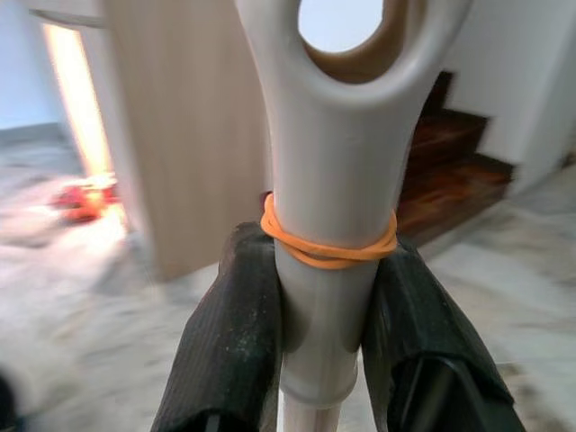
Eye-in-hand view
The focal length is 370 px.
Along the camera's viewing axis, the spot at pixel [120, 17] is 86.9 cm out.
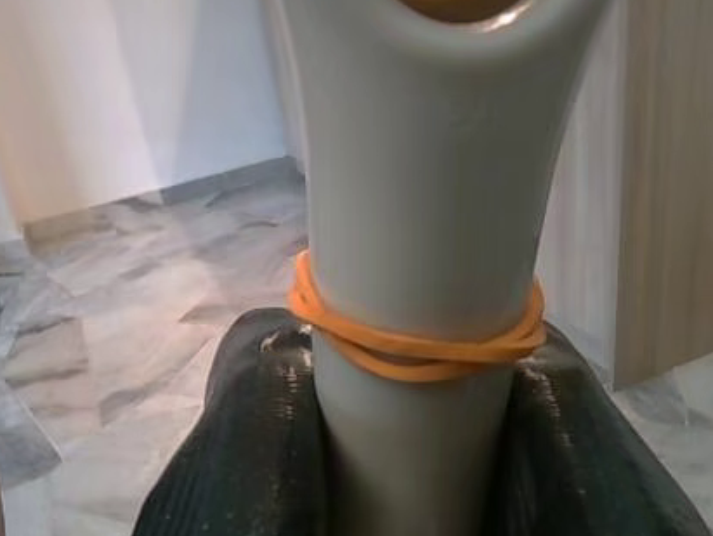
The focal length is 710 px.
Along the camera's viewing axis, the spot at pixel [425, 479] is 7.1 cm out.
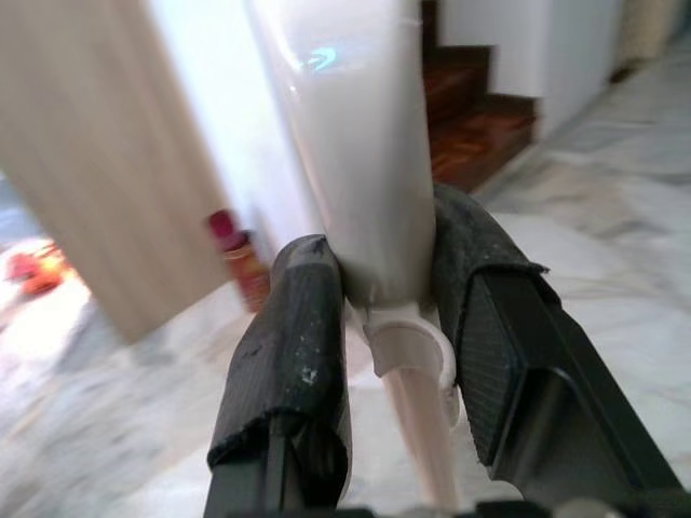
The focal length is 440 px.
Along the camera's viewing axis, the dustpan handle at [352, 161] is 6.8 cm out.
